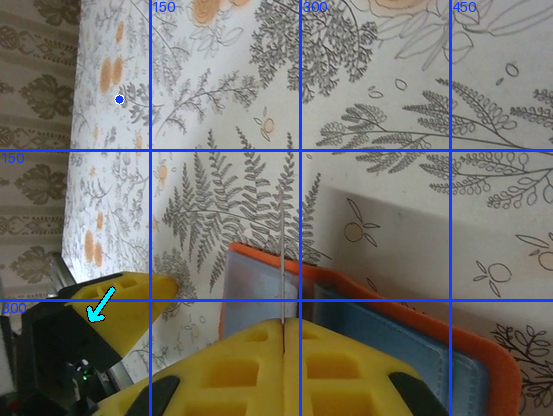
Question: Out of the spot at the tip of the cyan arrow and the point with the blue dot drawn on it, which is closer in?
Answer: That's the spot at the tip of the cyan arrow.

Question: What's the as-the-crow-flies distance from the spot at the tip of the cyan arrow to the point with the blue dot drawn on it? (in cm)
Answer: approx 23.0 centimeters

